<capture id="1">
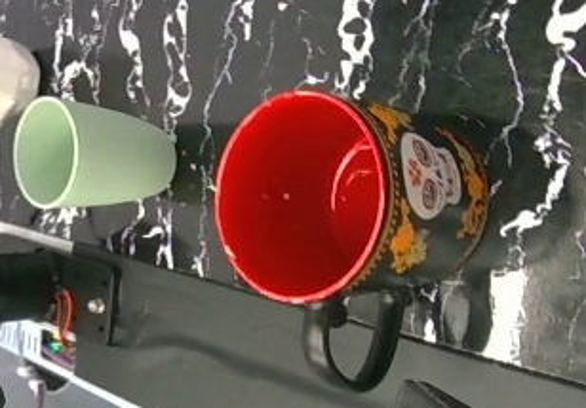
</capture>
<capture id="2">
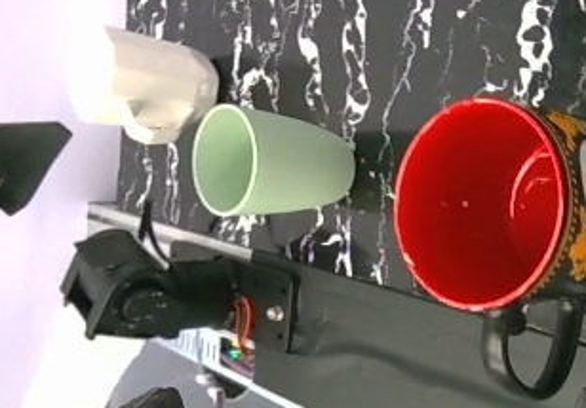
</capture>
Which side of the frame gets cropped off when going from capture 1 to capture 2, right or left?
right
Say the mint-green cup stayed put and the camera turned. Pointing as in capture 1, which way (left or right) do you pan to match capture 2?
left
